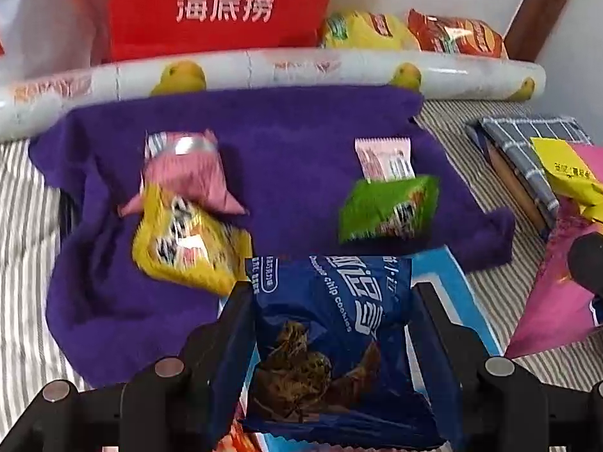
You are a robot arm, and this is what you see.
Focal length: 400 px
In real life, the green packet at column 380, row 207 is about 3 in long.
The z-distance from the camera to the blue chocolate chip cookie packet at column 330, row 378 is 4 in.
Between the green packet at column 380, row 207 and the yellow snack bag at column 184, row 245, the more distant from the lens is the green packet.
